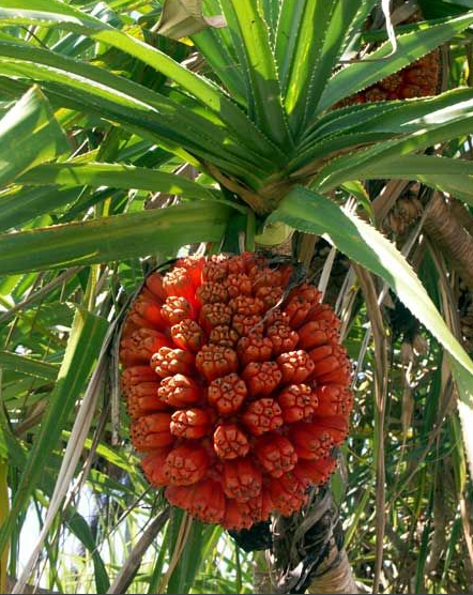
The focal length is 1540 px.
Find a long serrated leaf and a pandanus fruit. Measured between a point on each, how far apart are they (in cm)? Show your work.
Long serrated leaf: pixel (116, 178), depth ≈ 135.4 cm
Pandanus fruit: pixel (233, 387), depth ≈ 124.3 cm
Offset in the image plane ≈ 20.6 cm
Depth offset = 135.4 - 124.3 = 11.1 cm
Straight-line distance = √(offset in the image plane² + depth offset²) = √(20.6² + 11.1²) = 23.4 cm
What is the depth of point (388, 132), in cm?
135.2
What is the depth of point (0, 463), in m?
1.84
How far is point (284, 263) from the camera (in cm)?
133.7
